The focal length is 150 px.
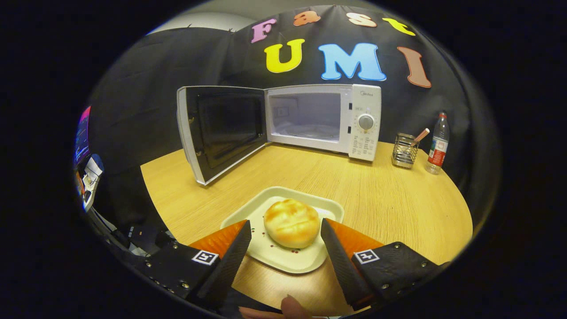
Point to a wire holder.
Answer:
(404,150)

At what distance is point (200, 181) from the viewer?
0.304 metres

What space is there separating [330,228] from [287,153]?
0.405 m

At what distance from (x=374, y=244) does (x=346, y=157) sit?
1.325ft

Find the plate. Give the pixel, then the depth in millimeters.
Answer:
(330,208), 223 millimeters

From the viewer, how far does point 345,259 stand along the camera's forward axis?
6.8 centimetres

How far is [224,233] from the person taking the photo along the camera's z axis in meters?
0.108

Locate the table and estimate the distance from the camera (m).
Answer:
(380, 194), 0.249 m

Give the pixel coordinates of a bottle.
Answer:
(437, 143)

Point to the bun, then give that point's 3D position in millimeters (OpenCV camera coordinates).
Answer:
(292, 223), at (6, 74, 151)

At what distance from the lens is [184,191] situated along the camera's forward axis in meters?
0.298

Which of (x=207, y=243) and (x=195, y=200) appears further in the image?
(x=195, y=200)

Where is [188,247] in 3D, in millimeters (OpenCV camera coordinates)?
(-68, 65, 66)

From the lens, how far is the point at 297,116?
587 mm

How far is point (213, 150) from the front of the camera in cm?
31.3

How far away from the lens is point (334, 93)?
0.343 metres

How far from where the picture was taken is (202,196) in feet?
0.924

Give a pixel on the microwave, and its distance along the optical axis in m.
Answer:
(322, 119), 0.539 m

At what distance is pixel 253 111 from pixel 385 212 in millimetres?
465

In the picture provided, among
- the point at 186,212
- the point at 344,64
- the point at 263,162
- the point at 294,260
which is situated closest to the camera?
the point at 294,260

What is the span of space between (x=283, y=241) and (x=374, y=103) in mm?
387

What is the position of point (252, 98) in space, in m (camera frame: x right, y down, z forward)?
(-0.108, -0.235, 0.393)

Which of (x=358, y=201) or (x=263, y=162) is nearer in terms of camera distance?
(x=358, y=201)
